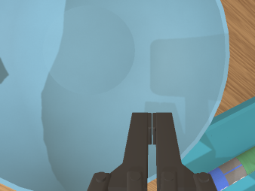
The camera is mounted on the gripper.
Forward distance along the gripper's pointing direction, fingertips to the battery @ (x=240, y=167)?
4.6 centimeters forward.

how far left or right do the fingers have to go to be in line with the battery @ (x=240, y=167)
Should be 8.0 centimeters right.

